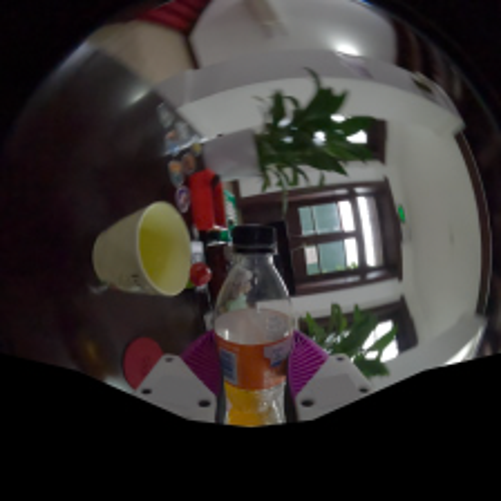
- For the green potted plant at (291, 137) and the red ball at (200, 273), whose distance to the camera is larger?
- The green potted plant, I'd say.
